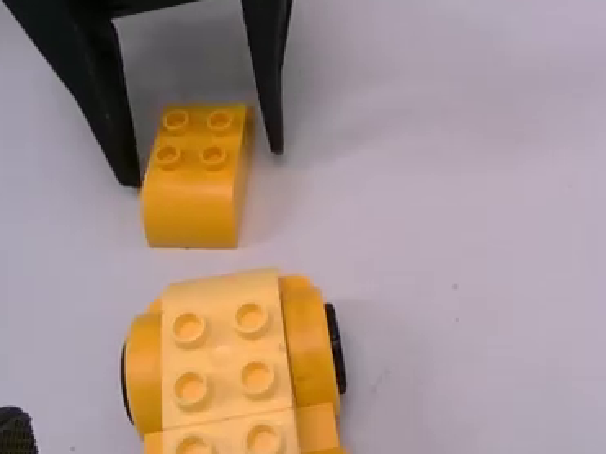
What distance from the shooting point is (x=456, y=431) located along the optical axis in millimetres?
186

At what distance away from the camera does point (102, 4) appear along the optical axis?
0.239 meters

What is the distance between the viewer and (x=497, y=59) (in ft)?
0.891

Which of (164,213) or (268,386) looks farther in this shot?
(164,213)

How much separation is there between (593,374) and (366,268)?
79 mm

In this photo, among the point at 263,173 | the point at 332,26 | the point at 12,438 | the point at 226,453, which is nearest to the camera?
the point at 12,438

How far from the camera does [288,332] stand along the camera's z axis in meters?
0.173

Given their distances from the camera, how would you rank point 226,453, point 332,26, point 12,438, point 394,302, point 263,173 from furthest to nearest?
point 332,26 → point 263,173 → point 394,302 → point 226,453 → point 12,438

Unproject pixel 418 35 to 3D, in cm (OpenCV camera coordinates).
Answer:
(5.3, -8.7, 28.4)

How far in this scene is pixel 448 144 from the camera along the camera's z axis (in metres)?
0.247

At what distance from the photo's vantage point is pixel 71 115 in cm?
27.2

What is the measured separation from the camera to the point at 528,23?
0.929 feet

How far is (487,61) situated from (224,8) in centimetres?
12.6

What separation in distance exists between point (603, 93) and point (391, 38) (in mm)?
94

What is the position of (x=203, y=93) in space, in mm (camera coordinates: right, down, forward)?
(-42, -57, 273)

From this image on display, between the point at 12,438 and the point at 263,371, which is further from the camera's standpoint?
the point at 263,371

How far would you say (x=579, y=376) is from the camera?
0.192m

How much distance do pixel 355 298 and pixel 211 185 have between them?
61 millimetres

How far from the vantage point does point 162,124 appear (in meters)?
0.238

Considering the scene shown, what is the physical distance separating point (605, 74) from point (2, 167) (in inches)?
9.86

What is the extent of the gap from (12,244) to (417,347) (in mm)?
149

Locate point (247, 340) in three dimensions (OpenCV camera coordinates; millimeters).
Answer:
(-14, 29, 166)

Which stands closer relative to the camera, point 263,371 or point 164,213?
point 263,371
